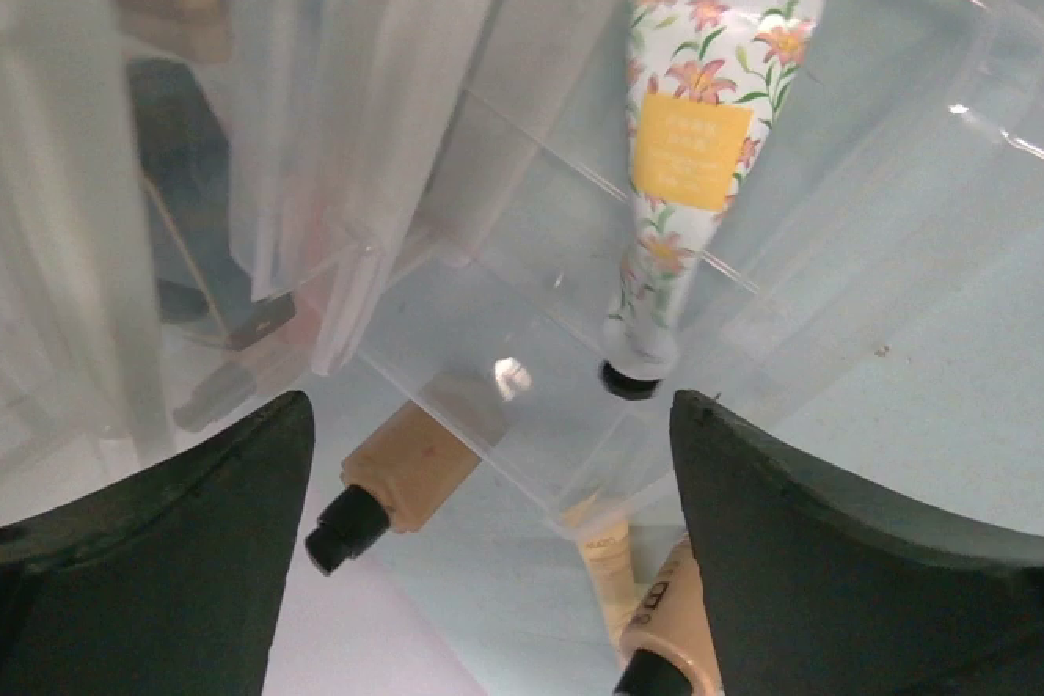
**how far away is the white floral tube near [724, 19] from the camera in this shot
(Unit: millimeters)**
About 142 mm from the camera.

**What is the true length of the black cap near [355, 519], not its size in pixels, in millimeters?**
That's around 33 mm.

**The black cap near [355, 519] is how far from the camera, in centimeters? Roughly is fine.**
26 cm, roughly.

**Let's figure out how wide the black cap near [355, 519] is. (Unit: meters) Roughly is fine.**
Probably around 0.02 m.

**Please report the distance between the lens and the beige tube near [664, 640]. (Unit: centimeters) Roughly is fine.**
23 cm.

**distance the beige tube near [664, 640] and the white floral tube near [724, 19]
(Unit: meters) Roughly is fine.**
Approximately 0.19 m.

